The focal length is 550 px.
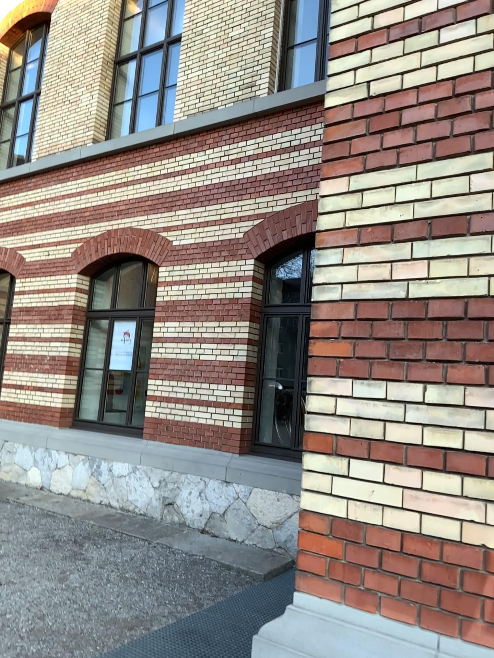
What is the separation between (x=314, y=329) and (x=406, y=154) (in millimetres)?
721

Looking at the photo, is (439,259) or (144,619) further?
(144,619)

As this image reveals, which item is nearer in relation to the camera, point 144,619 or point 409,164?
point 409,164

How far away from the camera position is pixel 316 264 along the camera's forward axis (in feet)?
6.94

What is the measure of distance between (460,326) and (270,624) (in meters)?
1.23

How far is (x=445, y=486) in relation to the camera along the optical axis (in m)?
1.73

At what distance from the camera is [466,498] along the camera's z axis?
1.69 metres

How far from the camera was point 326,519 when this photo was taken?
1944mm

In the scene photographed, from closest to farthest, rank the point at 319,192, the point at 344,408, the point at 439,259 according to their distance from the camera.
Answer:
the point at 439,259
the point at 344,408
the point at 319,192

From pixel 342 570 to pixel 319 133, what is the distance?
67.6 inches

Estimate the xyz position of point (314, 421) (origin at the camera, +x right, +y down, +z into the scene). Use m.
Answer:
(0.25, 0.37, 2.03)

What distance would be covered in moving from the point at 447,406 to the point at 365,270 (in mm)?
565

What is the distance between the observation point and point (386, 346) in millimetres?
1920

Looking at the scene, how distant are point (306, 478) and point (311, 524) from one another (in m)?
0.16

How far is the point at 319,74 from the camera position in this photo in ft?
7.49

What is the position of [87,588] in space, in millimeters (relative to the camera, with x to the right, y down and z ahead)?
(-1206, 2031, 4160)

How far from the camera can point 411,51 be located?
6.68 feet

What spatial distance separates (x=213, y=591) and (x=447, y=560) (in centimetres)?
321

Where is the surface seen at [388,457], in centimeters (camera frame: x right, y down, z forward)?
(48, 46, 185)

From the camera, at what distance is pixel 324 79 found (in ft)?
7.40

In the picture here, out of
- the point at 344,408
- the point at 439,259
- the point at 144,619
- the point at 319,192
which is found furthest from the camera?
the point at 144,619

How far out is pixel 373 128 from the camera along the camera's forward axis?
6.80 ft
